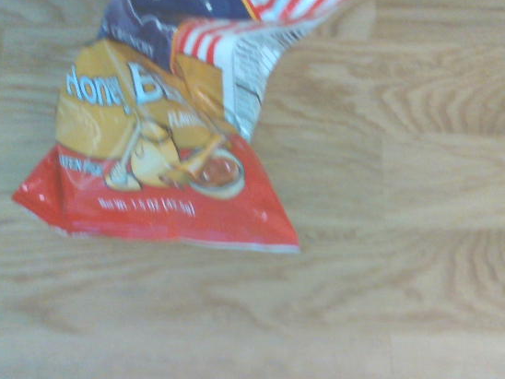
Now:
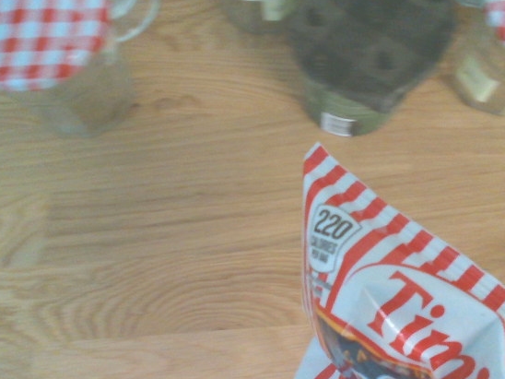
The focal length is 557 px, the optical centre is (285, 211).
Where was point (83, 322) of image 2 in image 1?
[436, 114]
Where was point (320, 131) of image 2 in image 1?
out of view
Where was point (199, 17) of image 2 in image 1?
out of view
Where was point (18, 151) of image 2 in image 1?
out of view
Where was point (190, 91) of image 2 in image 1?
out of view
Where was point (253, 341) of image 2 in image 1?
out of view
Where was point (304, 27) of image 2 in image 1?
out of view
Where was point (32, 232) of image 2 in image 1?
out of view
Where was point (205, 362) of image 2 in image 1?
out of view
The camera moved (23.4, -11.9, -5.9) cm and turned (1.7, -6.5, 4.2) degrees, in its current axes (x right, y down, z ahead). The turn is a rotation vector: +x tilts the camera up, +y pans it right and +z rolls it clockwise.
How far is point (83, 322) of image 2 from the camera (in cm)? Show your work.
Match in image 1: (436, 114)
Lens distortion: small
Corrected for the turn = (436, 114) rotated by (-1.7, 6.5, -4.2) degrees = (498, 114)
Parallax in x = 498 - 83 = 415 px
Pixels from centre = 498 - 285 = 213 px
Depth = (focal length * move right - pixels from centre * move ahead) / parallax = (557 * 23.4 - 213 * (-5.9)) / 415 = (13033.8 - (-1256.7)) / 415 = 14290.5 / 415 = 34.4 cm
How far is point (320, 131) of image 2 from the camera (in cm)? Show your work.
Match in image 1: out of view, so can't triangulate
Depth by eye: about 37.5 cm
